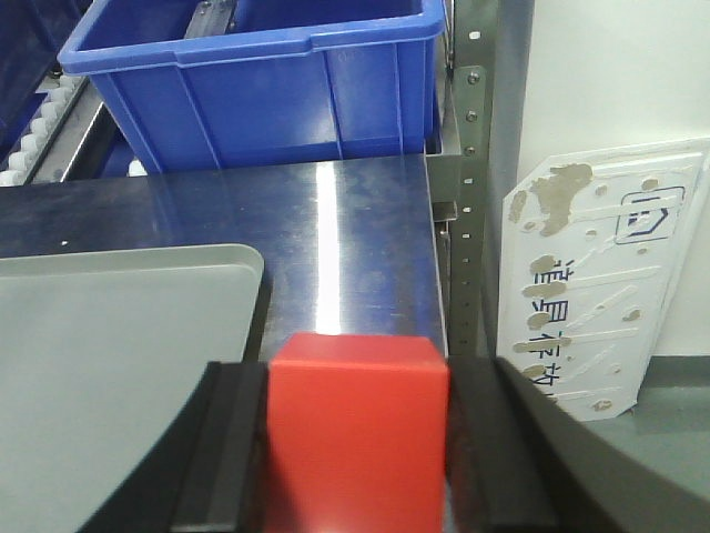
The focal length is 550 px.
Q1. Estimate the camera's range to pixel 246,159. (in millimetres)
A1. Roughly 584 mm.

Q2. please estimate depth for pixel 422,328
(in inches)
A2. Roughly 15.4 in.

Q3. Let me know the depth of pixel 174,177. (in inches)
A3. Roughly 23.5 in.

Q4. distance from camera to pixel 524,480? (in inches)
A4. Roughly 3.3 in.

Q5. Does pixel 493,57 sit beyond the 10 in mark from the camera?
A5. Yes.

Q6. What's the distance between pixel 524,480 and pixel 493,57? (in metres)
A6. Roughly 0.641 m.

